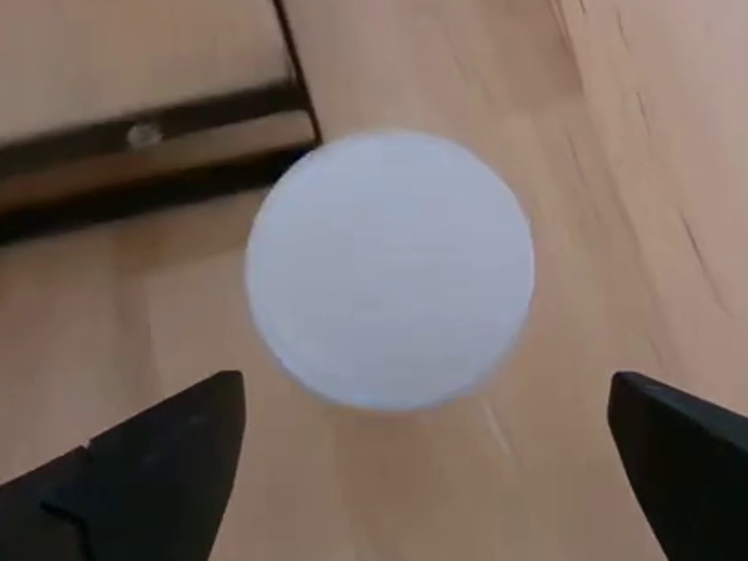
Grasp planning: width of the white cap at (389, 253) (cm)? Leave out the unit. 4.1
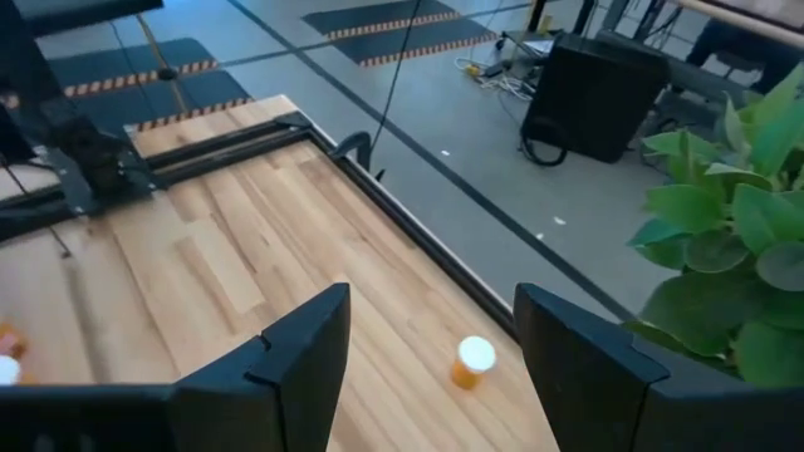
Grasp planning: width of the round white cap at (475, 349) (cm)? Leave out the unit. 4.5
